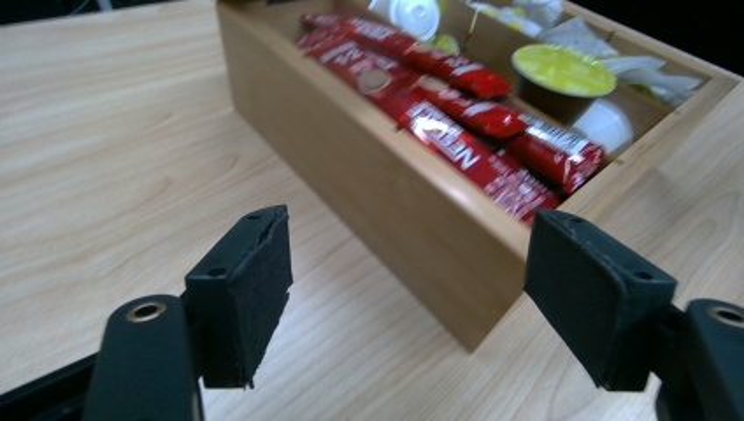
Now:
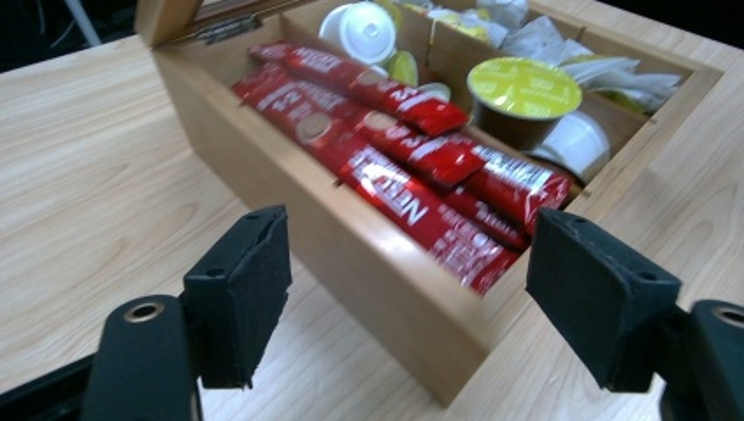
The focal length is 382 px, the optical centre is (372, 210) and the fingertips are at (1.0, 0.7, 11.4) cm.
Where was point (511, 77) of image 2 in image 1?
[553, 60]
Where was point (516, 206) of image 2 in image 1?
[556, 166]
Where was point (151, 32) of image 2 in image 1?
out of view
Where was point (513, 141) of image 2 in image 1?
[553, 113]
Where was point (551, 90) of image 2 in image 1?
[588, 74]
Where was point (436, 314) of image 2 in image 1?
[488, 242]
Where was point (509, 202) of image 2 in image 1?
[550, 162]
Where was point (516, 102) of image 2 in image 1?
[558, 80]
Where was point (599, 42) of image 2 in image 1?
[627, 46]
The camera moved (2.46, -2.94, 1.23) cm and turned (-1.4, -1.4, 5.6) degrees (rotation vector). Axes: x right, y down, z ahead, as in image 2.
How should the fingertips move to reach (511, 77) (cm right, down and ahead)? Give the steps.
Match in image 1: (553, 60)
Lens distortion: small
With the camera's turn undone = (553, 60) rotated by (1.4, 1.4, -5.6) degrees = (550, 29)
Shift in y = 29 - 77 = -48 px
Pixels from centre = 29 - 210 = -181 px
Depth = (focal length * move down - pixels from centre * move ahead) / shift = (382 * (-2.94) - (-181) * 1.23) / (-48) = (-1123.08 - (-222.63)) / (-48) = -900.45 / (-48) = 18.8 cm
Right of the camera = (x - centre x) * depth / focal length = (511 - 372) * 18.8 / 382 = 6.8 cm
Down from the camera = (y - centre y) * depth / focal length = (77 - 210) * 18.8 / 382 = -6.5 cm
Offset = (right, down, depth) - fingertips = (6.8, -6.5, 18.8) - (1.0, 0.7, 11.4) = (5.8, -7.2, 7.4) cm
Between the fingers? no
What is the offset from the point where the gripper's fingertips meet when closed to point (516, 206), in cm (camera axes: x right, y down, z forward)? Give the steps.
Match in image 1: (556, 166)
Lens distortion: small
With the camera's turn undone = (556, 166) rotated by (1.4, 1.4, -5.6) degrees = (563, 137)
Shift in y = 137 - 206 = -69 px
Pixels from centre = 137 - 210 = -73 px
Depth = (focal length * move down - pixels from centre * move ahead) / shift = (382 * (-2.94) - (-73) * 1.23) / (-69) = (-1123.08 - (-89.79)) / (-69) = -1033.29 / (-69) = 15.0 cm
Right of the camera = (x - centre x) * depth / focal length = (516 - 372) * 15.0 / 382 = 5.7 cm
Down from the camera = (y - centre y) * depth / focal length = (206 - 210) * 15.0 / 382 = -0.2 cm
Offset = (right, down, depth) - fingertips = (5.7, -0.2, 15.0) - (1.0, 0.7, 11.4) = (4.7, -0.9, 3.6) cm
Between the fingers? no
